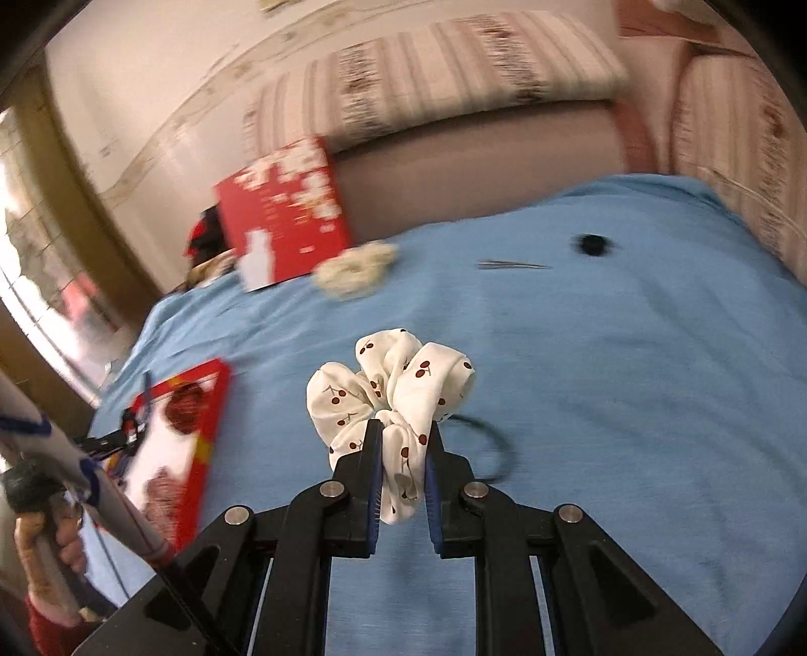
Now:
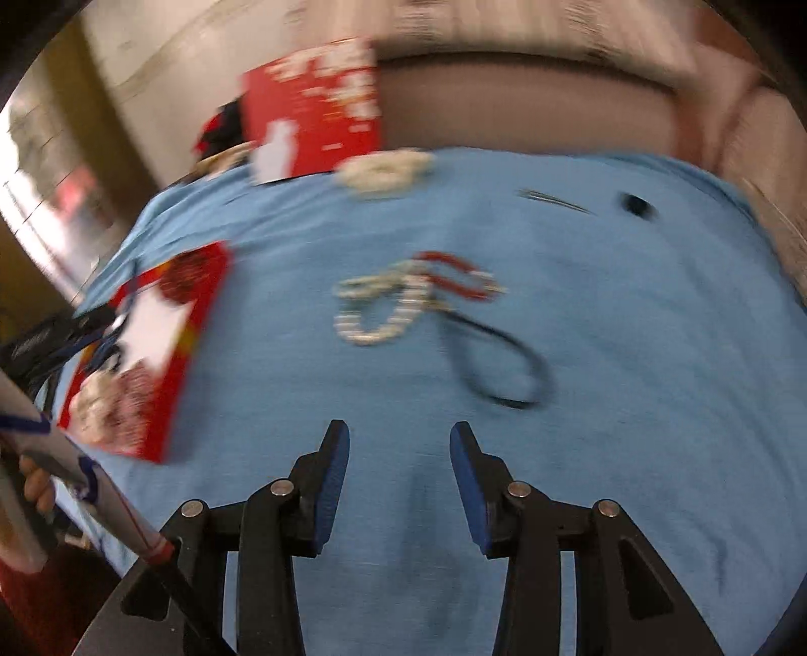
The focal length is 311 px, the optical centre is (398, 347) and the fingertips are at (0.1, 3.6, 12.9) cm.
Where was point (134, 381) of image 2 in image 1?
[161, 488]
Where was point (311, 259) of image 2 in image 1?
[300, 368]
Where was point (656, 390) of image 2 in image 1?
[625, 435]
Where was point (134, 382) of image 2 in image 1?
[160, 488]
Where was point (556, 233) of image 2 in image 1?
[514, 301]
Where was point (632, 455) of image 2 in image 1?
[603, 503]
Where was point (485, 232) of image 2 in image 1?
[448, 318]
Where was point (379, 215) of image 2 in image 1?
[354, 316]
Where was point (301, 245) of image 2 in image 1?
[290, 355]
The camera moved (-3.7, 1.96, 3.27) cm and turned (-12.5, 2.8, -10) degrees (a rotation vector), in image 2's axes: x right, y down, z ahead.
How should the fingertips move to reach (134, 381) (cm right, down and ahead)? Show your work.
In image 1: (161, 488)
Lens distortion: too large to triangulate
Estimated depth ≈ 21.2 cm
Right of the camera ≈ -24.8 cm
Down from the camera ≈ 3.2 cm
Offset = (right, down, depth) - fingertips = (-24.8, 3.2, 21.2) - (0.1, 3.6, 12.9) = (-24.9, -0.4, 8.3) cm
Is that point where the fingertips would close? no
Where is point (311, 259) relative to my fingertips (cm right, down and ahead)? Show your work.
In image 1: (300, 368)
Lens distortion: small
Corrected for the turn = (300, 368) rotated by (12.5, -2.8, 10) degrees = (285, 280)
Disparity in x = 285 - 311 = -26 px
Pixels from centre = 285 - 398 = -113 px
Depth = (focal length · move right - pixels from centre · move ahead) / disparity = (311 · (-3.7) - (-113) · 3.27) / (-26) = (-1150.7 - (-369.51)) / (-26) = -781.19 / (-26) = 30.0 cm
Right of the camera ≈ -8.8 cm
Down from the camera ≈ -9.0 cm
Offset = (right, down, depth) - fingertips = (-8.8, -9.0, 30.0) - (0.1, 3.6, 12.9) = (-8.9, -12.6, 17.1) cm
Is that point where the fingertips would close? no
